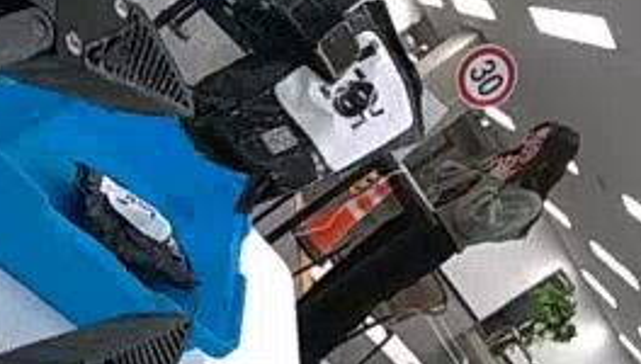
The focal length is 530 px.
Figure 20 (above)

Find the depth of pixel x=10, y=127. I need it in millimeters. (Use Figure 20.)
458 mm
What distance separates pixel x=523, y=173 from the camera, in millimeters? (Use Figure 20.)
2039 mm
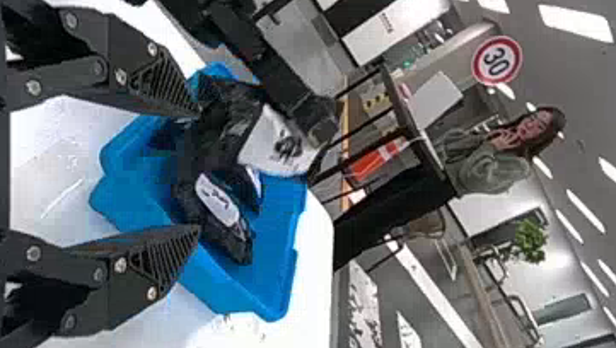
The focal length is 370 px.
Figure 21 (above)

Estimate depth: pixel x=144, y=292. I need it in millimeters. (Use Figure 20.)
349 mm
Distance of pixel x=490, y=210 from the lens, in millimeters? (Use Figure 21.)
7049 mm
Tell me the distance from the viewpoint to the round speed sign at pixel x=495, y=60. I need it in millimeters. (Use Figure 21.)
3215 mm
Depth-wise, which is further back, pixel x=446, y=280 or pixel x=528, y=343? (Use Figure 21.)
pixel x=528, y=343
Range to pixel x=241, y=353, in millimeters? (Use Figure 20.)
550 mm
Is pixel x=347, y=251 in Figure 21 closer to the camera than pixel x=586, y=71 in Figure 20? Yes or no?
yes
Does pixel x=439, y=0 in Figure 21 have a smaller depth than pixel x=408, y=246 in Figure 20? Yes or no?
no
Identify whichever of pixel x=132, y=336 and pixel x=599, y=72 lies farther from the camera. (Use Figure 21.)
pixel x=599, y=72
